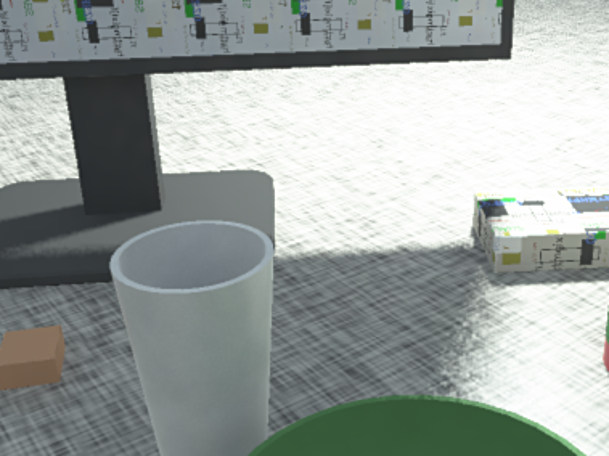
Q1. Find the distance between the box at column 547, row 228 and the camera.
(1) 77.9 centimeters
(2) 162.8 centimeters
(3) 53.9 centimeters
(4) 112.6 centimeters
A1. 3

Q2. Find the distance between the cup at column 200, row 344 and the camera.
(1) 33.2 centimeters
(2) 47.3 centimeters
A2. 1

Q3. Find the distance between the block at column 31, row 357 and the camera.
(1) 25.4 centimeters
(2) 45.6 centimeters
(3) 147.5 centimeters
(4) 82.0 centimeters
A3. 2

